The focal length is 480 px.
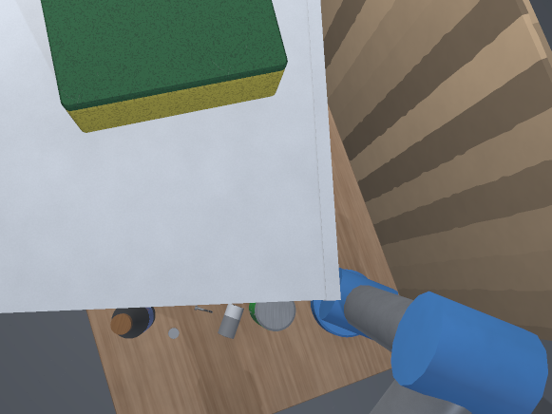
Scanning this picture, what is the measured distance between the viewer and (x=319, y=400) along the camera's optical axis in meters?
1.851

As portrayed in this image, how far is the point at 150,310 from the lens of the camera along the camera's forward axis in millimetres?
852

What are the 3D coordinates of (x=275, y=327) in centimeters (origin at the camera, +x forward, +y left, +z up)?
(84.8, 0.2, -21.1)

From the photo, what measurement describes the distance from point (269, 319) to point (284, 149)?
2.027 feet

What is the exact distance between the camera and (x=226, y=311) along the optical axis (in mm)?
923

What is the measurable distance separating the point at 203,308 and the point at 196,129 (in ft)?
2.362

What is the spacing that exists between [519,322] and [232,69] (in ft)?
2.993

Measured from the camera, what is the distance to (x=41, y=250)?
0.247 m

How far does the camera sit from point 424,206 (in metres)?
1.161

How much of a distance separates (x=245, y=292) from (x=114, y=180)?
9.4 centimetres

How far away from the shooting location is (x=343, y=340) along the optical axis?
3.195ft

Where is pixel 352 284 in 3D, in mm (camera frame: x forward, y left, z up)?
(849, -131, -135)

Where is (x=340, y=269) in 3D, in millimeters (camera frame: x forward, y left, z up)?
(881, -116, -113)

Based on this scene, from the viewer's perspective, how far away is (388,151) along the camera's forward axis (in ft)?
4.091

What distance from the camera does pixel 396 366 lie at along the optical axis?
518mm

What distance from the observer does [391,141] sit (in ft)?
3.977

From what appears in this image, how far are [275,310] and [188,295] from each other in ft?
2.018

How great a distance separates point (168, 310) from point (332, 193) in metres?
0.728
